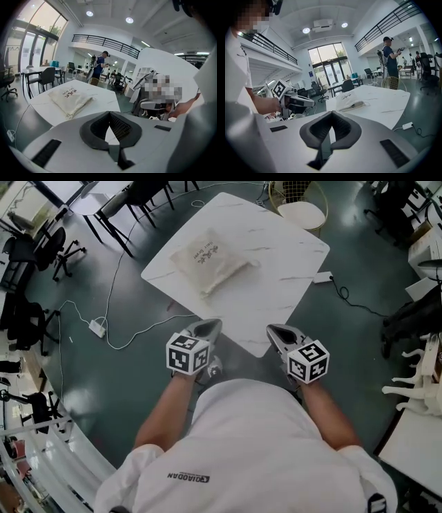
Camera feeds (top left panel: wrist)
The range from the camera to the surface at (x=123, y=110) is 1.7 metres.
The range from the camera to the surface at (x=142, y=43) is 3.9 metres.
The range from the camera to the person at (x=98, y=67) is 1.7 metres.
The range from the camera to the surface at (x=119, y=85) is 3.1 metres.
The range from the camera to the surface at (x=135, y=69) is 3.8 metres.
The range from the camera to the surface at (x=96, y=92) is 0.6 metres.
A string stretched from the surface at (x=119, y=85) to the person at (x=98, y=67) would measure 1.8 metres.
